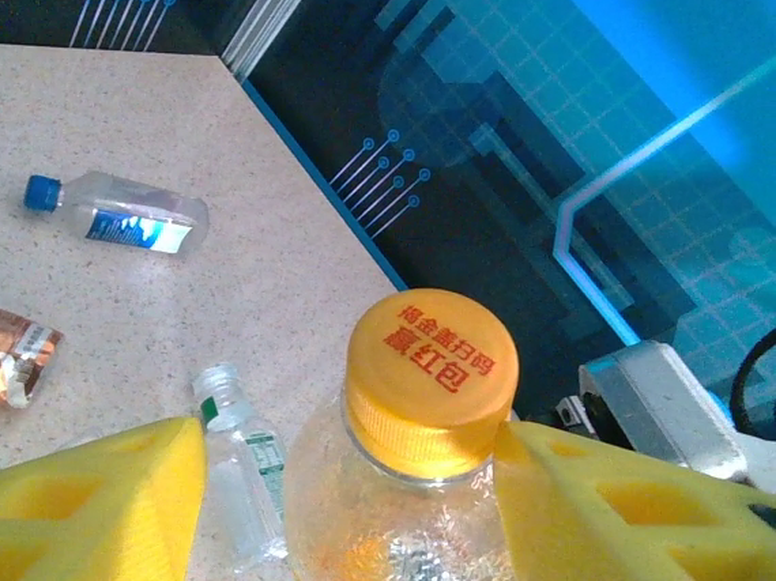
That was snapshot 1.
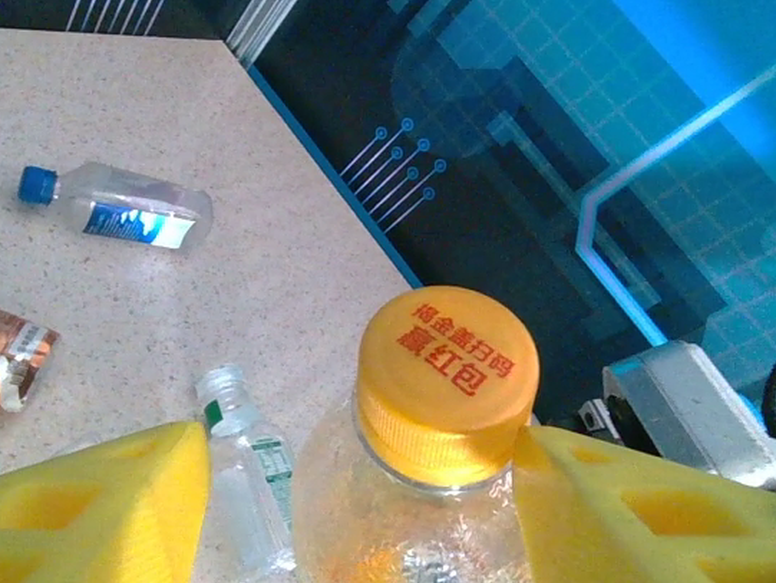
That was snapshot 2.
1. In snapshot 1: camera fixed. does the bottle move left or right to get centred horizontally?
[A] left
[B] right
B
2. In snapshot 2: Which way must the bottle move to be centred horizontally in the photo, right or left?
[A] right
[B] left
A
